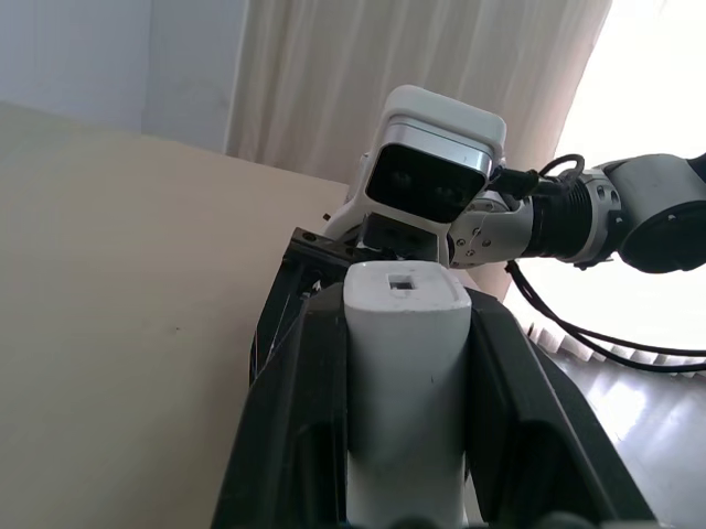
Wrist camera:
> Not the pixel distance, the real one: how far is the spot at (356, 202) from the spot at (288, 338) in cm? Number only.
11
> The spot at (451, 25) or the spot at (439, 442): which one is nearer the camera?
spot at (439, 442)
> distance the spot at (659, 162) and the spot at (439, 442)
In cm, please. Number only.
28
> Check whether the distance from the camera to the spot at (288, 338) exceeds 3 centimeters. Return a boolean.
True
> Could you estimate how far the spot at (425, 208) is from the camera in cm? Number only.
17
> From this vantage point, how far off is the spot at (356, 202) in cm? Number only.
18
